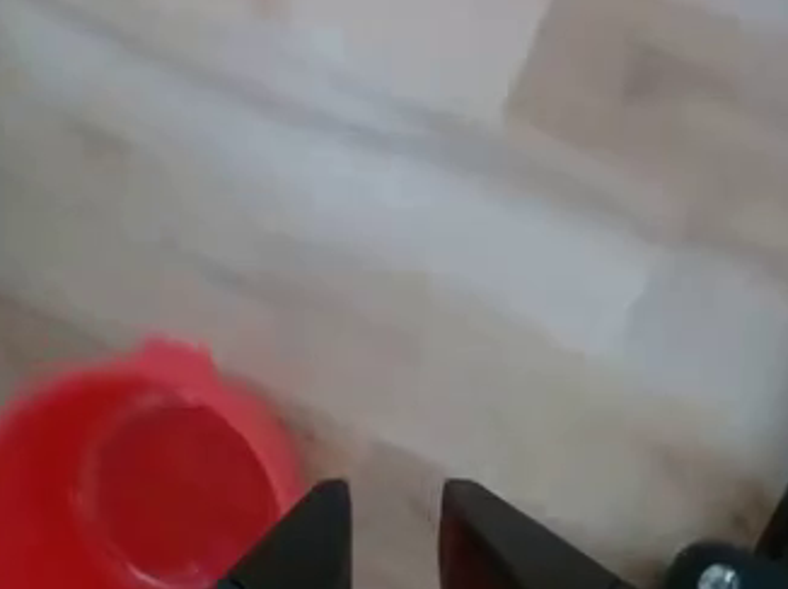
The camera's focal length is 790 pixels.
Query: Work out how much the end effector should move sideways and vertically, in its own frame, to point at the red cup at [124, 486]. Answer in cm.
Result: It's 6.4 cm left and 4.4 cm down in the gripper's frame.
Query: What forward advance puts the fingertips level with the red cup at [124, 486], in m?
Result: The red cup at [124, 486]: 0.090 m.
